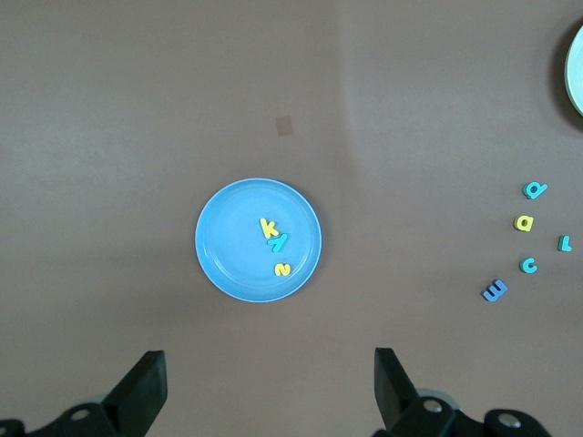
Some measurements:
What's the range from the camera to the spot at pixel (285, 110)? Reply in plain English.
Close to 553 millimeters.
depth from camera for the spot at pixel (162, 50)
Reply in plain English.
Around 541 millimeters.
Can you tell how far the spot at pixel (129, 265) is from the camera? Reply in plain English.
Roughly 582 millimeters from the viewpoint.
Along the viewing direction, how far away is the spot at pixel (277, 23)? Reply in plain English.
Depth: 537 millimeters.
